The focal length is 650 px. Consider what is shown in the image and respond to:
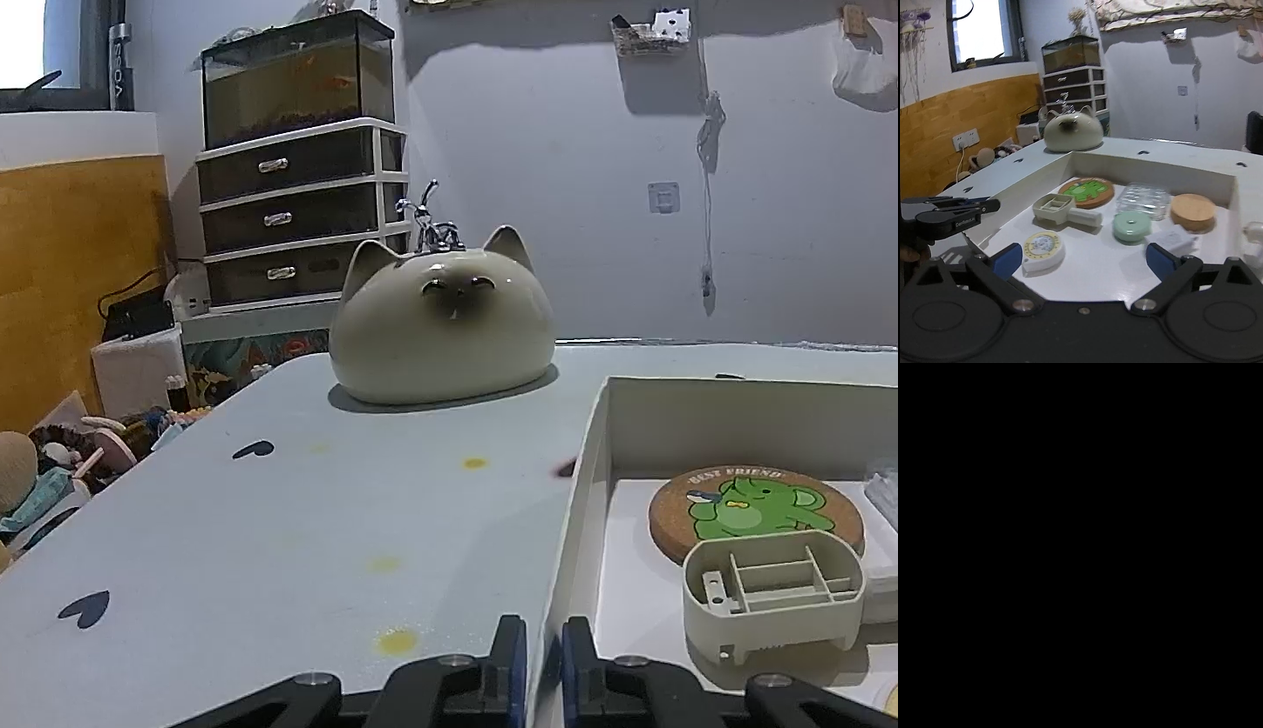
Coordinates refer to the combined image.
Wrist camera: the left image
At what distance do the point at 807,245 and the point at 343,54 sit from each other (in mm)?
889

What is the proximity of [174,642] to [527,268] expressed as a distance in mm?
374

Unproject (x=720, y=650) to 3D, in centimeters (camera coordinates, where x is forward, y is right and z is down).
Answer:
(18.0, 8.6, 9.0)

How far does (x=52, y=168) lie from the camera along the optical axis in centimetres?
99.6

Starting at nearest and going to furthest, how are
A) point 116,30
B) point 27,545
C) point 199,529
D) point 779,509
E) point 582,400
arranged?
1. point 779,509
2. point 199,529
3. point 582,400
4. point 27,545
5. point 116,30

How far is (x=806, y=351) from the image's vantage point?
1.786ft

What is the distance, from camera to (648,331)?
1.193 metres

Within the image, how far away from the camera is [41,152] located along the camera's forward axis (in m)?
0.974

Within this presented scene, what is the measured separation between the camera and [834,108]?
992 mm

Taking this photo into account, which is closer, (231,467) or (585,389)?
(231,467)

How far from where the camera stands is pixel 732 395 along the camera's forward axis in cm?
31.2

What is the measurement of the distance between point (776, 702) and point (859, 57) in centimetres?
129.0

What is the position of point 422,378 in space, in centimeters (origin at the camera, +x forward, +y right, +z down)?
(47.5, -1.9, 1.0)

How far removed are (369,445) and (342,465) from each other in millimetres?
31

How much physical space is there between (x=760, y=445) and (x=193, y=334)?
97.7cm

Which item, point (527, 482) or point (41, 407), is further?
point (41, 407)

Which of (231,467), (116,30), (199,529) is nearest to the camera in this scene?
(199,529)

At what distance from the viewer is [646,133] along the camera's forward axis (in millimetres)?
1103

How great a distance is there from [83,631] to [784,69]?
1266mm

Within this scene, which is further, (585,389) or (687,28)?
(687,28)

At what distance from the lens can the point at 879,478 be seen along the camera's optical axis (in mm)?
265

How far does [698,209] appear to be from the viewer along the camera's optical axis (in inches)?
43.94

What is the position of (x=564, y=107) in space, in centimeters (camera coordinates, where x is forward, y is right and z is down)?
(112.5, 19.5, -48.1)
